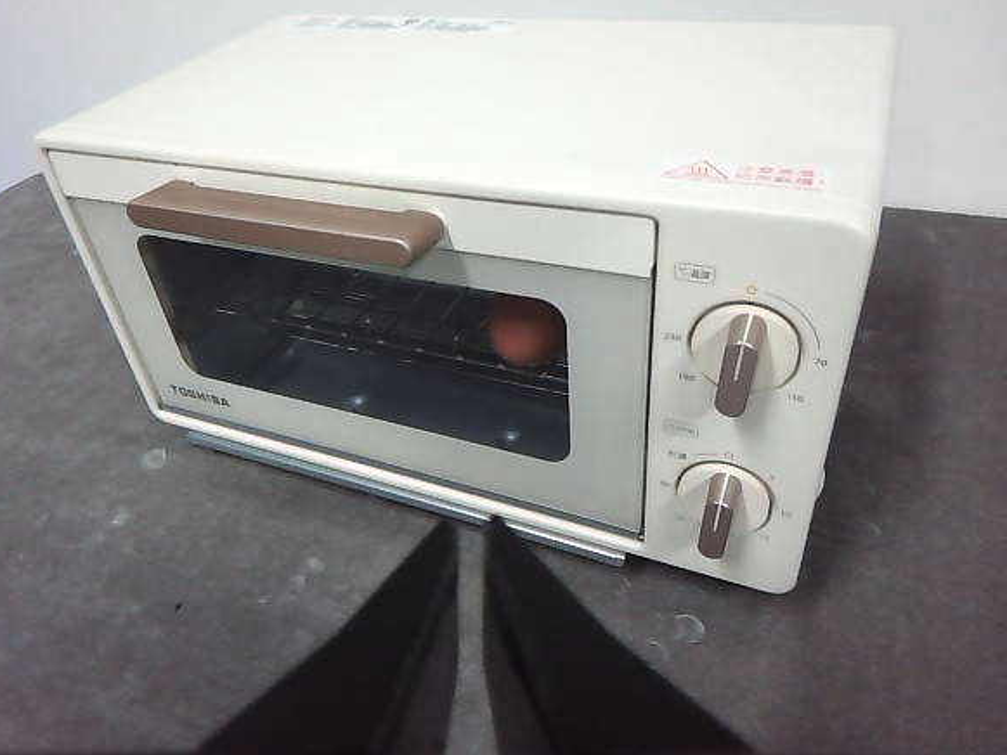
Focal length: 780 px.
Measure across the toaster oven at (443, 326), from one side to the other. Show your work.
True size ≈ 27.0 cm
Opposite edges: (427, 505), (472, 19)
Size in pixels = √((472 - 427)² + (505 - 19)²) = 488 px
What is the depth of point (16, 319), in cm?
62.8
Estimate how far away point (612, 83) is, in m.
0.345
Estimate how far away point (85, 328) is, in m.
0.607
